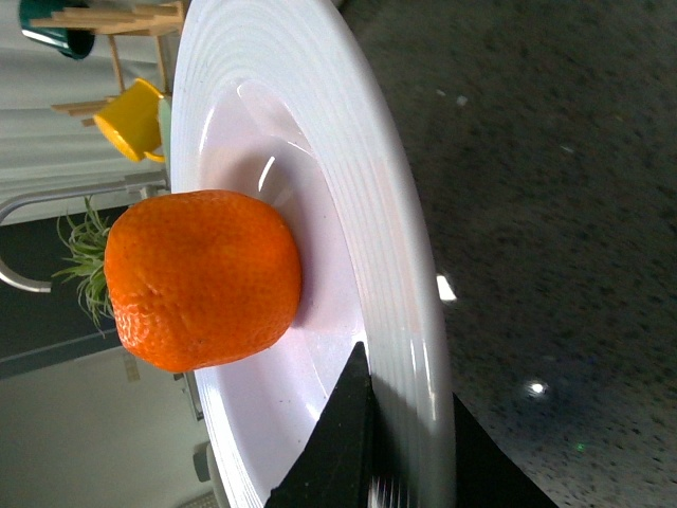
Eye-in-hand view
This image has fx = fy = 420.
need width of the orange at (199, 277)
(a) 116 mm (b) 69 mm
b
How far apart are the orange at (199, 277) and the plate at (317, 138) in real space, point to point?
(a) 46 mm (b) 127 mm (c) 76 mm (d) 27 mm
c
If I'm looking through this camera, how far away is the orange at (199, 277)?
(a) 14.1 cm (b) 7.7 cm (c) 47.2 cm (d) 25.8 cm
a
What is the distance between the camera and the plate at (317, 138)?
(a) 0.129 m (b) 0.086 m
b
